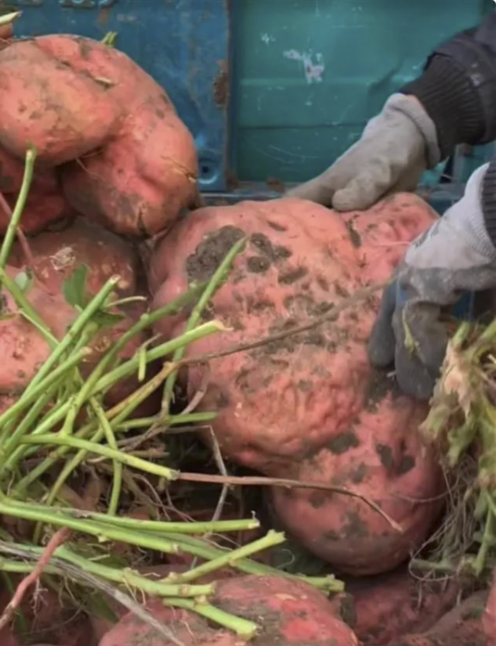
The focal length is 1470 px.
What's the camera depth reading for the canvas glove at (378,159) (metres)? Leave out the unit.
1.68
depth of the green plant stem at (99,387)
(in metres) Leave out the unit.
1.35
What distance is the dry twig at (284,483) from the camera at (metres)? Leave out the unit.
1.31
Is distance camera to the spot at pixel (238,312) smaller than 0.65 m?
No.
Pick the nearer of the spot at pixel (28,5) and the spot at pixel (79,92).
spot at pixel (79,92)
